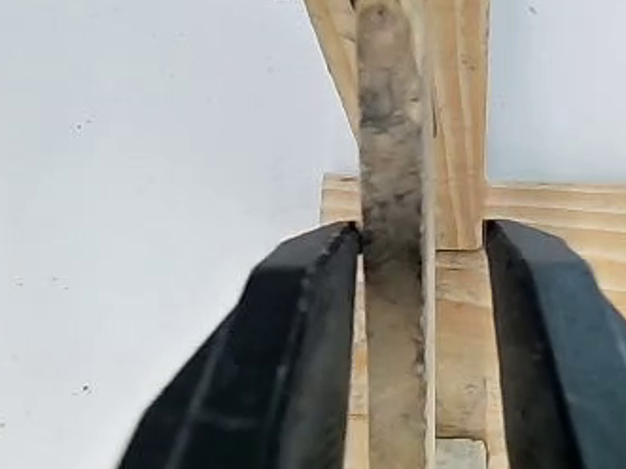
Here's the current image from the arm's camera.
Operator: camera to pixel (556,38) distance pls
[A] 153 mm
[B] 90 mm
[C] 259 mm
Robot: C
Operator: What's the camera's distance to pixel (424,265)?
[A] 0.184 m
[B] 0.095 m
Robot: B
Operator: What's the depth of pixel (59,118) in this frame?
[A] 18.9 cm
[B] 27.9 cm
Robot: B
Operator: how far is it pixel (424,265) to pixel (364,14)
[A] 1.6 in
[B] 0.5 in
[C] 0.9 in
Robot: A
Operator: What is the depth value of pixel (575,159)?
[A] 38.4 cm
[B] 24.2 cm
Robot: B
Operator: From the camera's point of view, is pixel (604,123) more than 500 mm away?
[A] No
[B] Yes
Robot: A
